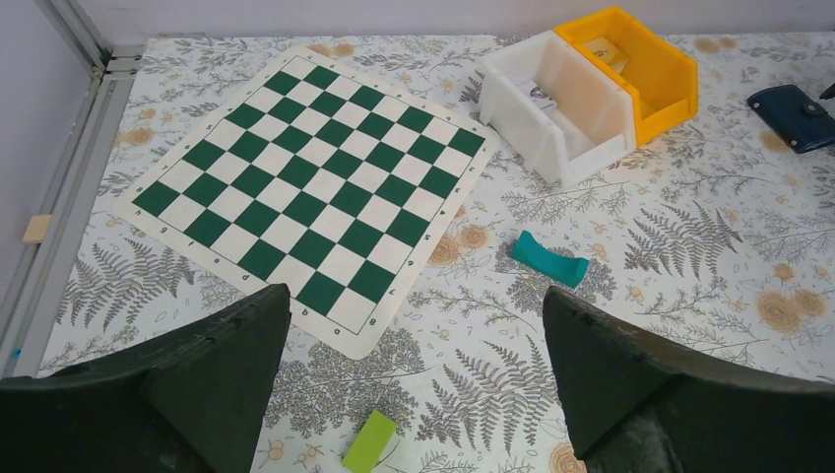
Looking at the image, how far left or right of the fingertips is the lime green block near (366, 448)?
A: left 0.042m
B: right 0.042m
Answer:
A
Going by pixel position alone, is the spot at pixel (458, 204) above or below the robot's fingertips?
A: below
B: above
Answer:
B
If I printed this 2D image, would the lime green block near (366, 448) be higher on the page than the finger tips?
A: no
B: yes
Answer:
A
